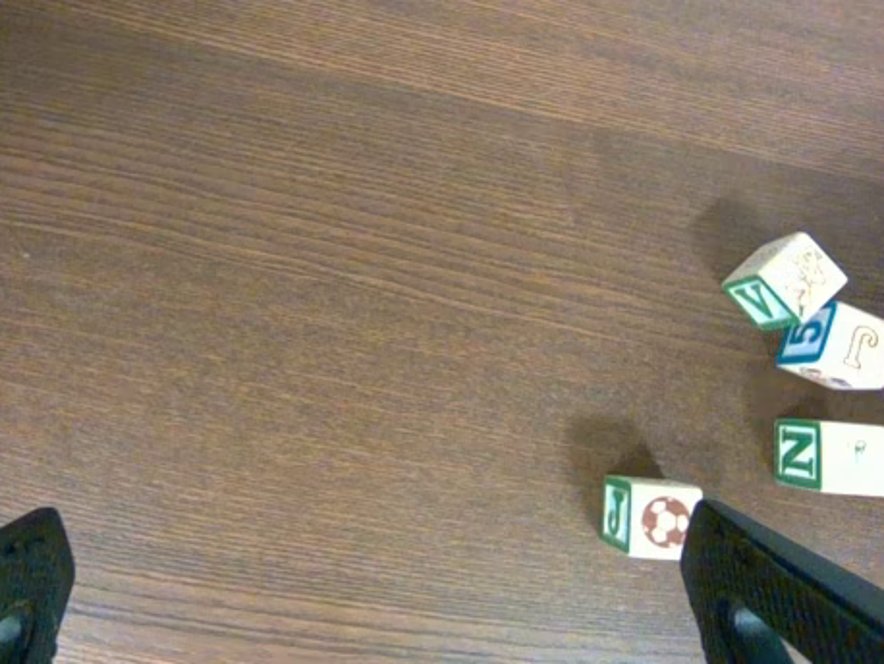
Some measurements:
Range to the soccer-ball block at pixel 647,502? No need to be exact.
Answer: 26 cm.
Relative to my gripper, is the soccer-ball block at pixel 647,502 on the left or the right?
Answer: Right.
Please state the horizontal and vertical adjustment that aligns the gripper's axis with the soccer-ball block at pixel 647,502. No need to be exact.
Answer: 11 cm right / 11 cm down.
